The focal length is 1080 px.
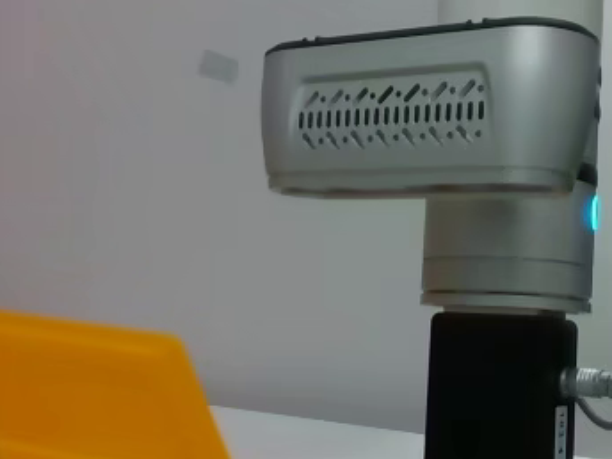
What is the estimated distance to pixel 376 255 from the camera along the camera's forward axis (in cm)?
83.1

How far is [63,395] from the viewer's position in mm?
506

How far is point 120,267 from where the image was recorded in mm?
865

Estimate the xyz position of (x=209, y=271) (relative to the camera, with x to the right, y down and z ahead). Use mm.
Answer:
(-76, 33, 853)

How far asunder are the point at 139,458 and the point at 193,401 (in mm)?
36

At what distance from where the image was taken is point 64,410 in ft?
1.659

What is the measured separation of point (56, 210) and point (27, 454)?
1.259 ft

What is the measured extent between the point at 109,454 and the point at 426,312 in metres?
0.377

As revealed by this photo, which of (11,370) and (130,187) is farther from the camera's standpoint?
(130,187)

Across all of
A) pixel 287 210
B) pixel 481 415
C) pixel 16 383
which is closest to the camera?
pixel 481 415

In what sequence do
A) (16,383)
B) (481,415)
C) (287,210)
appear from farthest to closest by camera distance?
(287,210), (16,383), (481,415)

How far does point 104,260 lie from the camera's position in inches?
34.13

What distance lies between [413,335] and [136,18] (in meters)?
0.325

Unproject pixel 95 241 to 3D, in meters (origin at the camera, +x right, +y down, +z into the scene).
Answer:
(-0.166, 0.009, 0.867)

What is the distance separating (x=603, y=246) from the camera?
8.181 ft

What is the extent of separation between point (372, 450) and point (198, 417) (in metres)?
0.282

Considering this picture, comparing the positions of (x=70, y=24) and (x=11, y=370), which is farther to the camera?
(x=70, y=24)

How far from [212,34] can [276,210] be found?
14.4 centimetres

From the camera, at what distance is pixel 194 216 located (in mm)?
851

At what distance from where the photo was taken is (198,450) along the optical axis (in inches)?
19.10

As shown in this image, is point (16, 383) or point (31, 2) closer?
point (16, 383)

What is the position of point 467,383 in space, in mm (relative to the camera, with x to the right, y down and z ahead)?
(50, 48, 335)

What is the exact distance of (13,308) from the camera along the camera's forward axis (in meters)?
0.882
